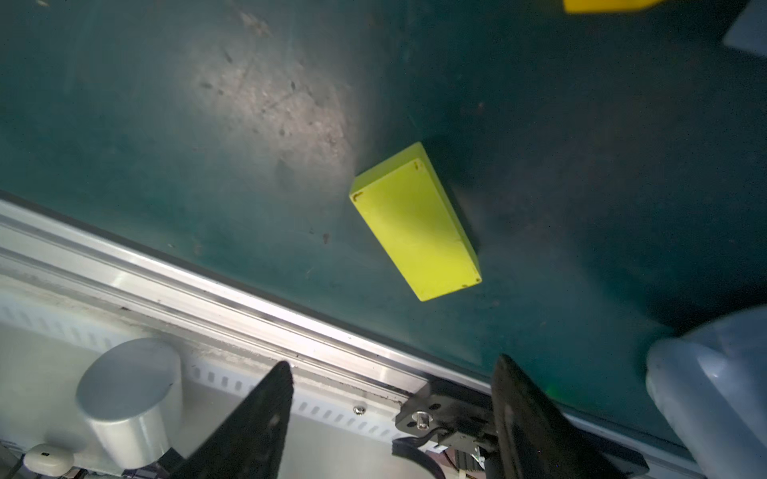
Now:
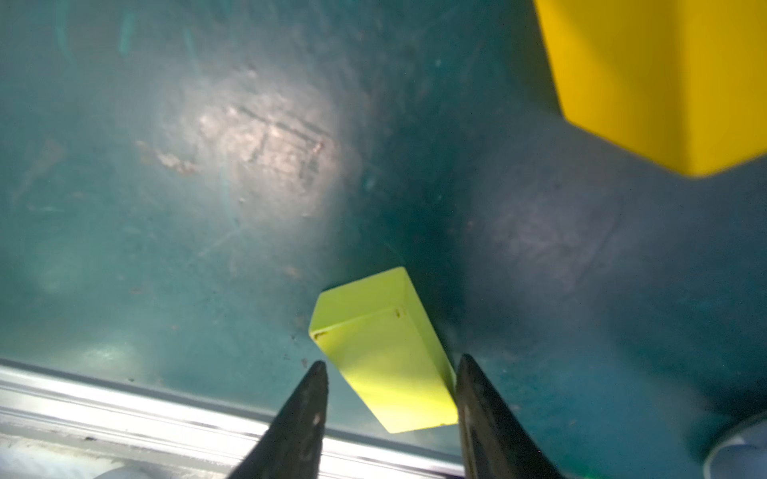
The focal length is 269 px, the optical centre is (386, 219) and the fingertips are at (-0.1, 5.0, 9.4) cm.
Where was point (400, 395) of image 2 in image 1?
[423, 250]
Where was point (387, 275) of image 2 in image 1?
[408, 150]
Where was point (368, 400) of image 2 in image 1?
[395, 256]
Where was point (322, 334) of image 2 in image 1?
[359, 194]
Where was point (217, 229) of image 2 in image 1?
[275, 92]
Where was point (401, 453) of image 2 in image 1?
[394, 350]
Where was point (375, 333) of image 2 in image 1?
[400, 187]
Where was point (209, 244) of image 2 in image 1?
[266, 106]
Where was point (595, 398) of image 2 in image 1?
[563, 299]
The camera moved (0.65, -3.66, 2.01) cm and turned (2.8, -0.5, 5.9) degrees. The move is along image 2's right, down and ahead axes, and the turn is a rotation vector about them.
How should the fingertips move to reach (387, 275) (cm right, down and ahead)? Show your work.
In image 1: (408, 150)
Lens distortion: small
With the camera's turn undone = (408, 150) rotated by (-2.8, 0.5, -5.9) degrees = (404, 162)
Shift in y = 162 - 275 = -113 px
Pixels from centre = 162 - 219 = -57 px
Depth = (focal length * move down - pixels from centre * move ahead) / shift = (269 * (-3.66) - (-57) * 2.01) / (-113) = (-984.54 - (-114.57)) / (-113) = -869.97 / (-113) = 7.7 cm
Right of the camera = (x - centre x) * depth / focal length = (387 - 386) * 7.7 / 269 = 0.0 cm
Down from the camera = (y - centre y) * depth / focal length = (275 - 219) * 7.7 / 269 = 1.6 cm
Offset = (right, down, depth) - fingertips = (0.0, 1.6, 7.7) - (-0.1, 5.0, 9.4) = (0.1, -3.4, -1.7) cm
Is that point where the fingertips would close? no
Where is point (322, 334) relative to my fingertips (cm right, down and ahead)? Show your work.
In image 1: (359, 194)
Lens distortion: small
With the camera's turn undone = (359, 194) rotated by (-2.8, 0.5, -5.9) degrees = (360, 210)
Shift in y = 210 - 334 = -124 px
Pixels from centre = 210 - 219 = -9 px
Depth = (focal length * move down - pixels from centre * move ahead) / shift = (269 * (-3.66) - (-9) * 2.01) / (-124) = (-984.54 - (-18.09)) / (-124) = -966.45 / (-124) = 7.8 cm
Right of the camera ≈ -1.9 cm
Down from the camera ≈ 3.1 cm
Offset = (right, down, depth) - fingertips = (-1.9, 3.1, 7.8) - (-0.1, 5.0, 9.4) = (-1.8, -1.9, -1.6) cm
Is that point where the fingertips would close? no
